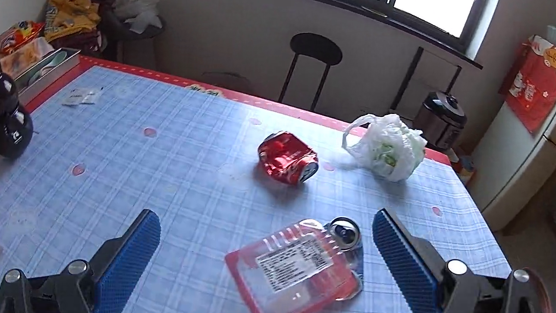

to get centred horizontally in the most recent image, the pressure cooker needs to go left.
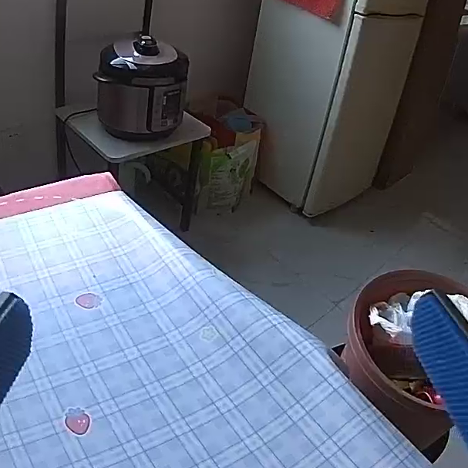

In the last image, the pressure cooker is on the left.
